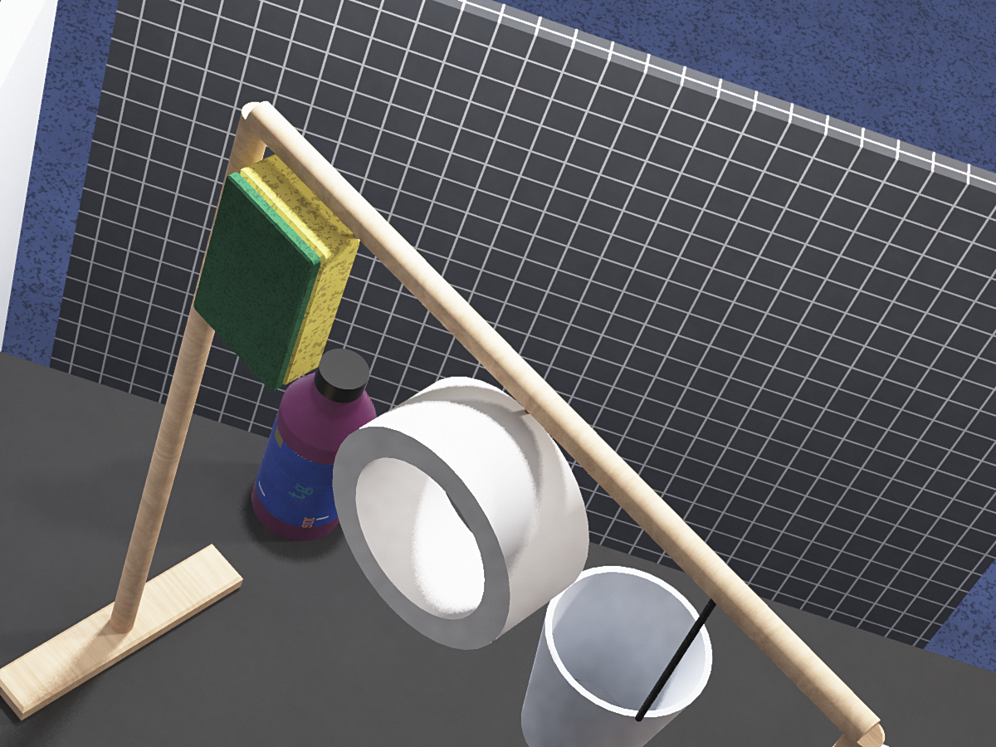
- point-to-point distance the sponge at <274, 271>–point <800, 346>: 0.77 m
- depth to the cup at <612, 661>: 1.02 m
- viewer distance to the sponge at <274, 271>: 0.94 m
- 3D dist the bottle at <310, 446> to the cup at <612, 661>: 0.32 m
